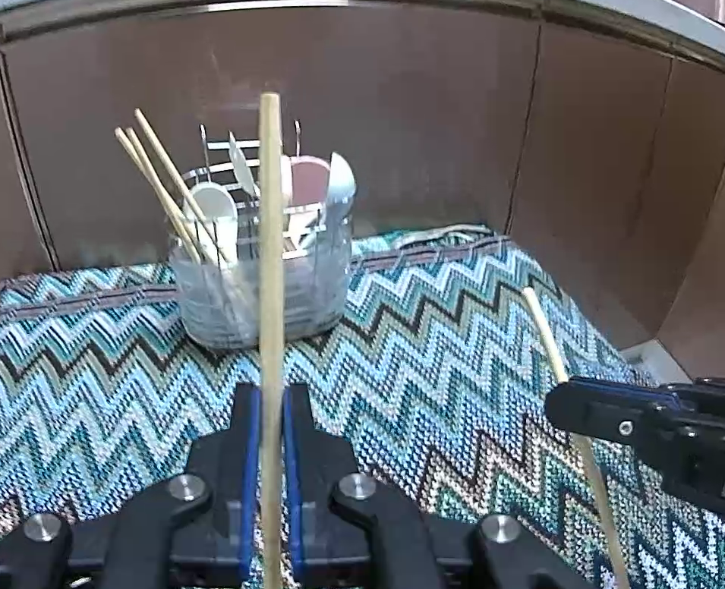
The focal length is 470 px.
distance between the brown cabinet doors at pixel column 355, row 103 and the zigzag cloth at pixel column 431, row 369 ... 27 cm
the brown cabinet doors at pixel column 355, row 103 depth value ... 44 cm
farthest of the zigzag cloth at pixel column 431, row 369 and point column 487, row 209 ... point column 487, row 209
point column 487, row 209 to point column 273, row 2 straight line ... 36 cm
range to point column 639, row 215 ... 71 cm
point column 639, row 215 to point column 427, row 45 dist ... 52 cm
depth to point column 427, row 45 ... 42 cm
